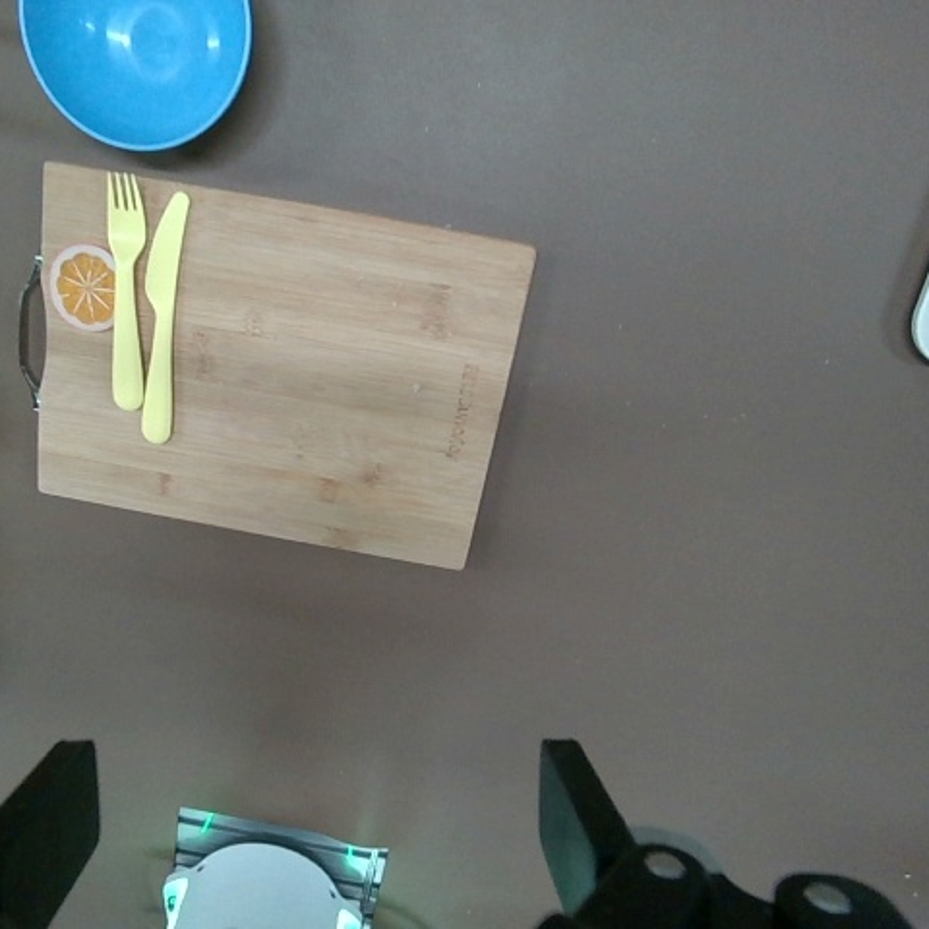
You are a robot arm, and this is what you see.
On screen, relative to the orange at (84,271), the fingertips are lower.
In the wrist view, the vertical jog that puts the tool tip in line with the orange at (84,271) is 16.8 cm up.
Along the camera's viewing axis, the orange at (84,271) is 50.8 cm out.
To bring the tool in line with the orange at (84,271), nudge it left.
